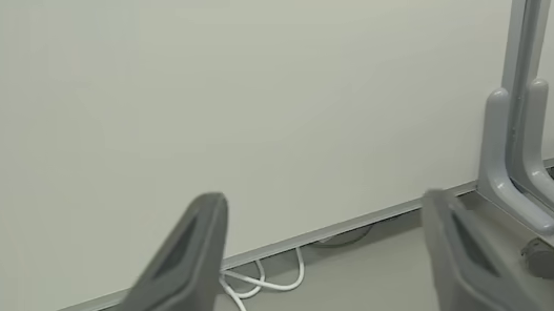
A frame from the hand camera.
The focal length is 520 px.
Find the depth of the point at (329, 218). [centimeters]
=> Estimated at 78.4 centimetres.
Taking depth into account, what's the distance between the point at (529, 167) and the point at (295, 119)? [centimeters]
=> approx 45.1 centimetres
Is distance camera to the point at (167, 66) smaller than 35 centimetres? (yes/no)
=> no
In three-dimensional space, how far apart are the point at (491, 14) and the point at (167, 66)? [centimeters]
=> It's about 45.2 centimetres.
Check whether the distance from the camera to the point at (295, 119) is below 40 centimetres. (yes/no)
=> no
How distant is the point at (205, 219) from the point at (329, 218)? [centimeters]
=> It comes to 69.7 centimetres.
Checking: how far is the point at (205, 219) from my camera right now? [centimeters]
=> 9.8 centimetres.
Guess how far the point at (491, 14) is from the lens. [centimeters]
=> That's 70.9 centimetres.
